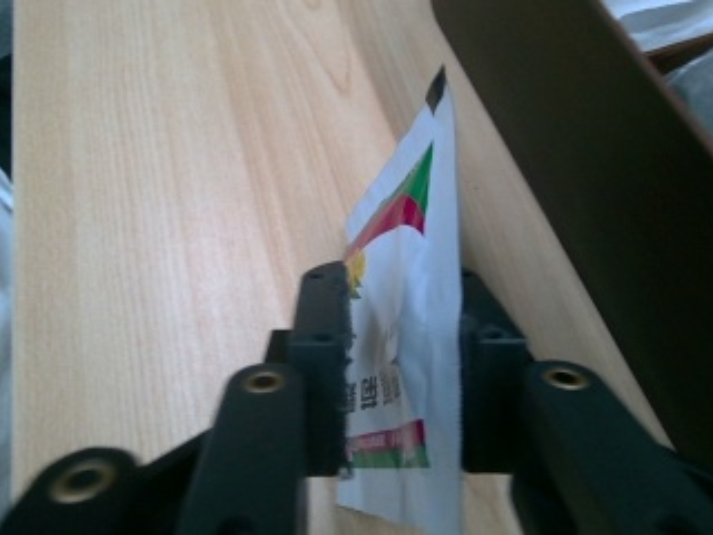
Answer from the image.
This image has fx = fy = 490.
Which is the closer of the two, the surface at 275,268 or the surface at 575,400? Format: JSON
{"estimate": "surface at 575,400"}
Which is the closer of the two, the surface at 538,324 or the surface at 335,415? Format: JSON
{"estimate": "surface at 335,415"}
Which is the closer of the two, the surface at 250,83 or the surface at 656,132? Format: JSON
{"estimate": "surface at 656,132"}
Give me the depth of the surface at 348,504. In millimetres, please. Format: JSON
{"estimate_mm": 107}
Measure the surface at 250,83 to the surface at 656,132, straight line. In millimetres, please. Format: JSON
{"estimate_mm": 138}
